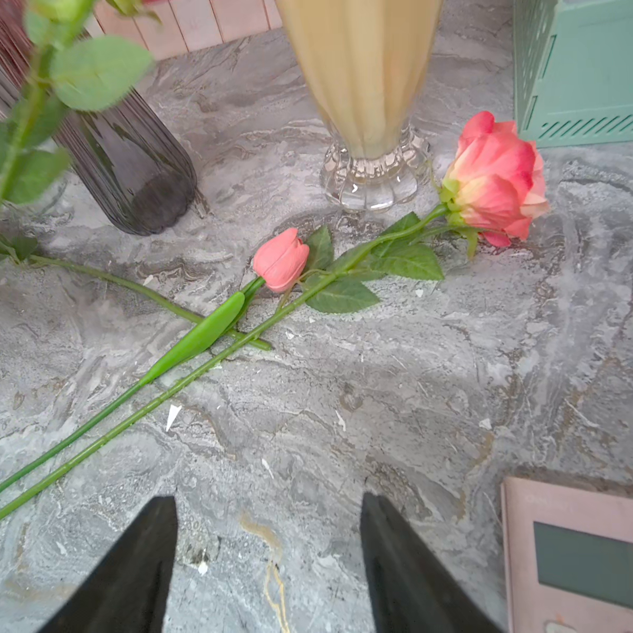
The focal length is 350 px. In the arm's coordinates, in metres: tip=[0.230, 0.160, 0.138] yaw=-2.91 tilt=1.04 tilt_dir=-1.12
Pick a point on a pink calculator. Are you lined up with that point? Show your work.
Pink calculator: at (622, 560)
Where the gripper would land if lowered straight down: (352, 528)
Gap right in the image ≈ 0.117 m
Gap up in the image ≈ -0.011 m
Image right, in the arm's axes = (cos(yaw), sin(yaw)) = (cos(-2.91), sin(-2.91)) = (-0.973, -0.230)
Image up, in the arm's axes = (-sin(yaw), cos(yaw)) = (0.230, -0.973)
Move = gap right × image right + gap up × image up = 0.117 × (-0.973, -0.230) + (-0.011) × (0.230, -0.973) = (-0.116, -0.016) m
Target = tip + move = (0.230, 0.160) + (-0.116, -0.016) = (0.114, 0.144) m
Length of the move = √((-0.116)² + (-0.016)²) = 0.117 m
Lined up (within 0.02 m)? 0.117 ≥ 0.02, so no
